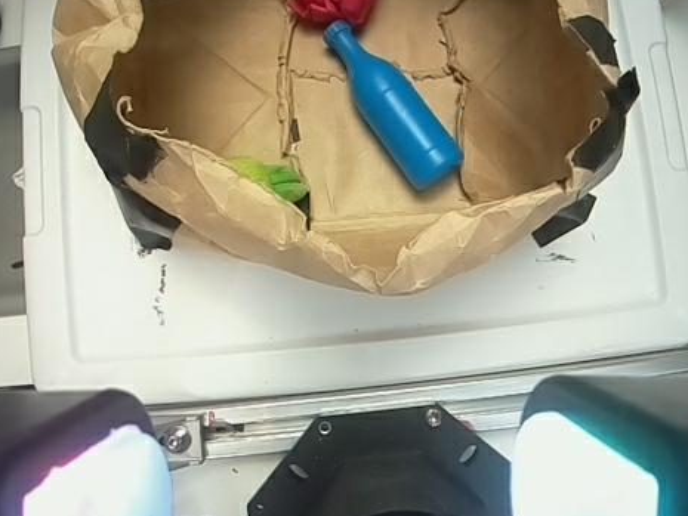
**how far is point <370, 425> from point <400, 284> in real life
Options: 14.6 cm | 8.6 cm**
14.6 cm

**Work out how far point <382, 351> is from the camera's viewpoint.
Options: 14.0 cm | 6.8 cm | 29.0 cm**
29.0 cm

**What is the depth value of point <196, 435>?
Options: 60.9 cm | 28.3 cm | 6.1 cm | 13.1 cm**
28.3 cm

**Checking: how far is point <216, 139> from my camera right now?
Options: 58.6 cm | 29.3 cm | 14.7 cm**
29.3 cm

